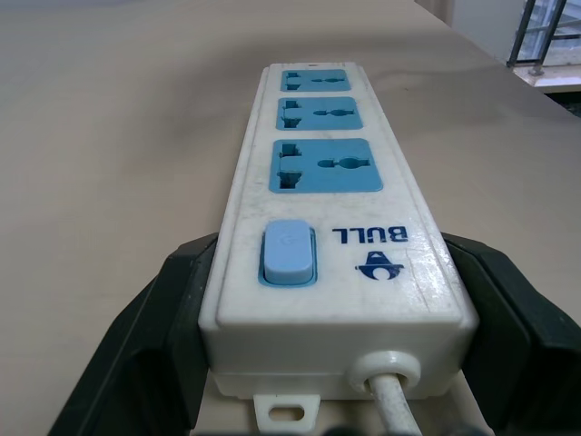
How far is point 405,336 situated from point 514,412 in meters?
0.022

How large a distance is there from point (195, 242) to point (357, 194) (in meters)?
0.045

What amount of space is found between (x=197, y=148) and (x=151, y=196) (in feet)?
0.139

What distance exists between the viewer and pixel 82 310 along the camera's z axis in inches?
4.27

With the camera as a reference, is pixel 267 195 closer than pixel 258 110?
Yes

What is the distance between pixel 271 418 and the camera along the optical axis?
0.086m

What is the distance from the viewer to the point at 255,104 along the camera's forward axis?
0.159 m

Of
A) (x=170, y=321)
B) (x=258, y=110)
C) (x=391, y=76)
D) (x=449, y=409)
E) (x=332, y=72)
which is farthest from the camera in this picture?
(x=391, y=76)

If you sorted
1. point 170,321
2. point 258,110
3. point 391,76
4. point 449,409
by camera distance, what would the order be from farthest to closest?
point 391,76
point 258,110
point 449,409
point 170,321

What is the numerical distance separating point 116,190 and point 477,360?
5.90 inches

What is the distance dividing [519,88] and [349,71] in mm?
125

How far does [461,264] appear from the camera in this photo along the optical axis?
0.079m

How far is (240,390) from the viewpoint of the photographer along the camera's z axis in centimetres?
8.4

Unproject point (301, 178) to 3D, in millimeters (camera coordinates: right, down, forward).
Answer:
(3, -12, 106)

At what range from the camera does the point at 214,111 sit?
216 mm

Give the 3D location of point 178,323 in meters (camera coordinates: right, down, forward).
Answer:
(-0.020, 0.018, 0.063)

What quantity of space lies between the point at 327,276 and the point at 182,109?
7.12 inches

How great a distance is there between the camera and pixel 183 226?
0.137 m

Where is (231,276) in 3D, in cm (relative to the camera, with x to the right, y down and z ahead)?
(-1.3, 1.2, 7.6)

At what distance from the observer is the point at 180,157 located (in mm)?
177

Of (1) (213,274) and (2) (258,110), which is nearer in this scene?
(1) (213,274)

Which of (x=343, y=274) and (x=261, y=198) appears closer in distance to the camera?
(x=343, y=274)

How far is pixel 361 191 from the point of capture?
10.0 centimetres
